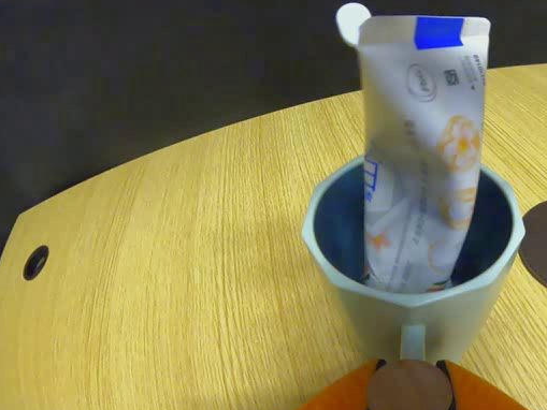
**Question:** The spot at 169,110 further away than the spot at 177,369?
**Answer:** yes

**Question:** What depth would a depth sensor at the camera report for the spot at 399,327?
**Answer:** about 11.6 centimeters

**Question:** Estimate the distance from the camera to the spot at 248,62.
**Answer:** about 34.9 centimeters

**Question:** Let me know the depth of the spot at 139,164.
**Answer:** about 43.3 centimeters

**Question:** For this photo, is the spot at 171,390 or the spot at 169,203 closer to the camera?
**Answer:** the spot at 171,390

